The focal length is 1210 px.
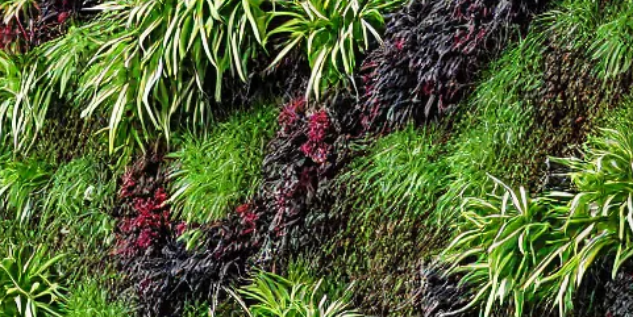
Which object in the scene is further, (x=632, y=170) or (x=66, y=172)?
(x=66, y=172)

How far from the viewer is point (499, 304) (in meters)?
3.63

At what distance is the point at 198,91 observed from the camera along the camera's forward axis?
15.2 ft

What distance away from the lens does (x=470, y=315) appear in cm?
374

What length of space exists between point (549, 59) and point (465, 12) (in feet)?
1.13

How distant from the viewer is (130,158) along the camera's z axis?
4.87 metres

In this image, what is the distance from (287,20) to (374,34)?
52 cm

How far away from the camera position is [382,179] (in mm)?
4101

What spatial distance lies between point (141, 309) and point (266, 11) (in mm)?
1222

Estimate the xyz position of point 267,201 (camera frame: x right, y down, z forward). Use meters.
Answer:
(-0.17, 0.16, 4.37)

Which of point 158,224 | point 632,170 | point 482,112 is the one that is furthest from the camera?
point 158,224

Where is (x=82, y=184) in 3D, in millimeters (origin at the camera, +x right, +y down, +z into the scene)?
(-959, 110, 5043)

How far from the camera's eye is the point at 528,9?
3.82 metres

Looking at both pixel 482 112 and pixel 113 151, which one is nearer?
pixel 482 112

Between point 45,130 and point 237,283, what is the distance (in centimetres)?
136

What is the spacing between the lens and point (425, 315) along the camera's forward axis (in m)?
3.83

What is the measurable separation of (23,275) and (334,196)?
1520 mm

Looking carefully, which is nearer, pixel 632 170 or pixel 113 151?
pixel 632 170

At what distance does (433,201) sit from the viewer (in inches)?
155

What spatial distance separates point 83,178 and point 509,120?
200 cm

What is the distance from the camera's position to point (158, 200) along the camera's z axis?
4723 mm

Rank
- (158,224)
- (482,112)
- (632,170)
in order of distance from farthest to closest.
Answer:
1. (158,224)
2. (482,112)
3. (632,170)

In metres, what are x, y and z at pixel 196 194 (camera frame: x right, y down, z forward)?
(-0.45, 0.13, 4.57)
